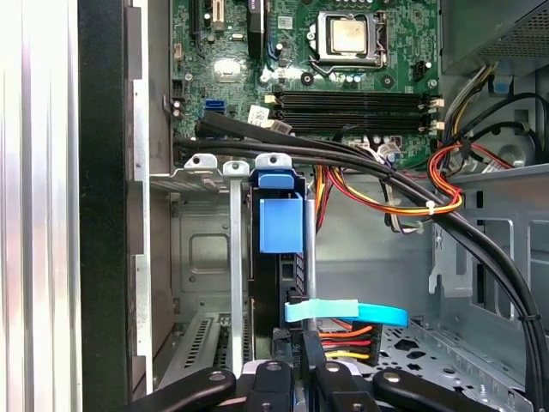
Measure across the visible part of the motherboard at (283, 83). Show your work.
True span ≈ 24.3 cm
Opposite edges: (171, 83), (437, 83)
Apparent span = 437 − 171 = 266 px
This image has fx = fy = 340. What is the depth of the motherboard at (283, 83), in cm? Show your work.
Depth = focal length × true span ÷ apparent span = 340 × 24.3 ÷ 266 = 31.1 cm
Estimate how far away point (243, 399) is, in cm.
9.8
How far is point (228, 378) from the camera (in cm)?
10.3
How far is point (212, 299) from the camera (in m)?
0.310
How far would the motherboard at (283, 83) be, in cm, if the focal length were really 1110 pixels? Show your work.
Depth = focal length × true span ÷ apparent span = 1110 × 24.3 ÷ 266 = 101.4 cm
